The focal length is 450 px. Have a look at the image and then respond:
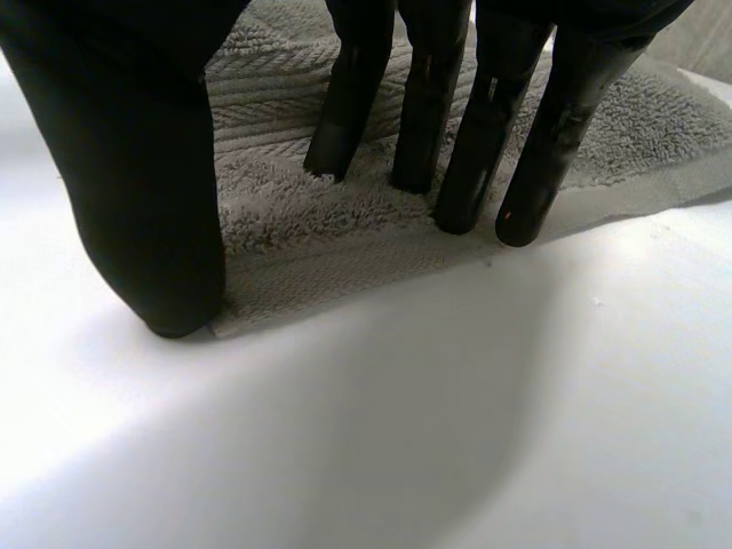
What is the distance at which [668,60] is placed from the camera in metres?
0.600

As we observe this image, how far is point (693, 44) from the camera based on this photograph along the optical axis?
0.578 metres
